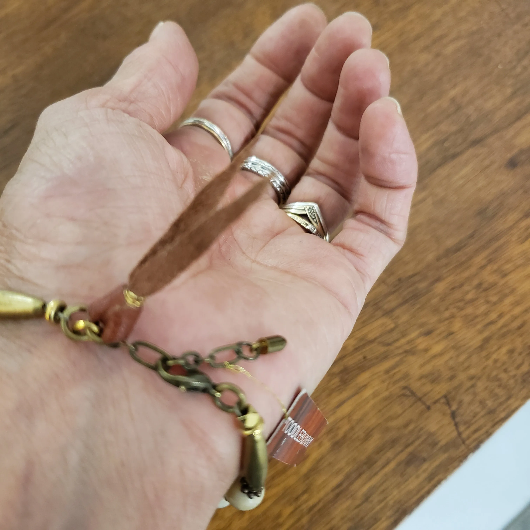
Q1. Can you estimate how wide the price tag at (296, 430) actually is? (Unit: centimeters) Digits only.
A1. 1.2

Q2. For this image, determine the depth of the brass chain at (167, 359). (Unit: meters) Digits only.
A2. 0.208

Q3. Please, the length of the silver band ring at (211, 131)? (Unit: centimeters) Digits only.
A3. 2.2

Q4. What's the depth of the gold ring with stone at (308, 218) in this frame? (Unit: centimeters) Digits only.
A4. 27.5

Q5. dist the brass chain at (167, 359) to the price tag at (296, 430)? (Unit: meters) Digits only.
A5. 0.053

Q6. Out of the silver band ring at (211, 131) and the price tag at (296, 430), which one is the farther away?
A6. silver band ring

